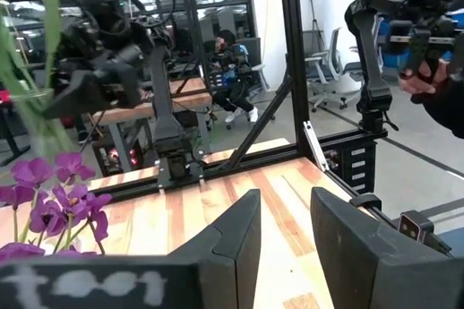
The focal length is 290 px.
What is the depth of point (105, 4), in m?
0.425
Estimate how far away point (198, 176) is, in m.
0.789
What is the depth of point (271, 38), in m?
3.907
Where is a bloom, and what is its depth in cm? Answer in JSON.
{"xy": [31, 171], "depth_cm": 21.0}
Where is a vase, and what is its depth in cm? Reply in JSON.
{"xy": [51, 142], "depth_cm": 37.6}
